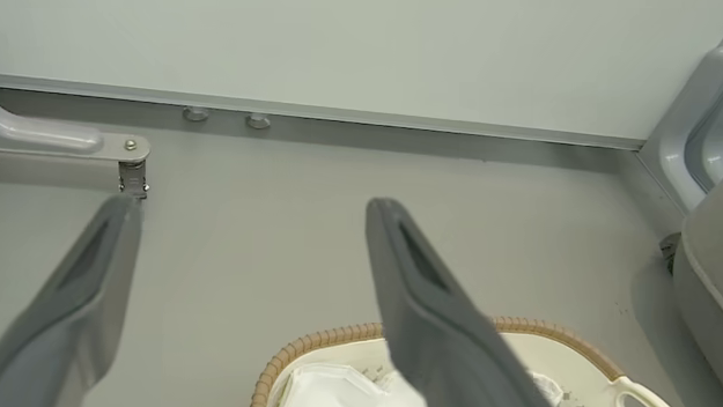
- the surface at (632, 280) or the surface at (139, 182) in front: The surface at (139, 182).
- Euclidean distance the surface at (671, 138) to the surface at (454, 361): 0.902 m.
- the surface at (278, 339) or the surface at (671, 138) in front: The surface at (278, 339).
